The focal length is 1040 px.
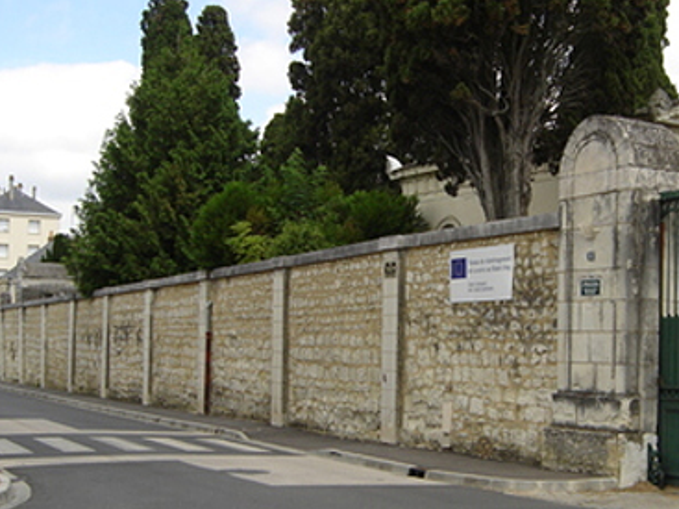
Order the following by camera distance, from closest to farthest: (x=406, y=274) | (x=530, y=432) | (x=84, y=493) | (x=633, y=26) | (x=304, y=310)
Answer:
(x=84, y=493), (x=530, y=432), (x=406, y=274), (x=304, y=310), (x=633, y=26)

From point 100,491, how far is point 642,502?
602 cm

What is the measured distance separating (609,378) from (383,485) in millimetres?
3102

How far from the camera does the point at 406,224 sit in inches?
985

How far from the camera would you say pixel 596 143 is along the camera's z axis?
1317 centimetres

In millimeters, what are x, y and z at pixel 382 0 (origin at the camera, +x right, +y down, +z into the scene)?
(1076, -6319, 26242)

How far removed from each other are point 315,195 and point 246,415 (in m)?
7.48

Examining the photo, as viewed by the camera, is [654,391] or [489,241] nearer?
[654,391]

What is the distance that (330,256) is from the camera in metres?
20.1

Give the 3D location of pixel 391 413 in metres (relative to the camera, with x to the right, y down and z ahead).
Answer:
(0.87, 2.69, 17.43)

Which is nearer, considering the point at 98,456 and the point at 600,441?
the point at 600,441

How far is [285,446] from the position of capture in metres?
18.2

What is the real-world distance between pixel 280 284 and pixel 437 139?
25.4ft

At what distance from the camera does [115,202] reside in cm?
3808

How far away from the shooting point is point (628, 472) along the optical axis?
487 inches

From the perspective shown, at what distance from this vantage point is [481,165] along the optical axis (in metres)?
26.3

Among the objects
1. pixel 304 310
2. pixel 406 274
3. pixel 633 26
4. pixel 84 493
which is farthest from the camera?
pixel 633 26

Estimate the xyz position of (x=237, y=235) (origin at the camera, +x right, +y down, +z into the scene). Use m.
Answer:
(-2.54, -0.46, 26.39)

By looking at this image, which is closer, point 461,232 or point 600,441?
point 600,441

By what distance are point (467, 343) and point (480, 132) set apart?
11.6 meters

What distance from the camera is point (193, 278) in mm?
26726

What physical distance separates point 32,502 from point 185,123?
26.5 m

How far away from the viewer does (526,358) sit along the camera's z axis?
14.4m
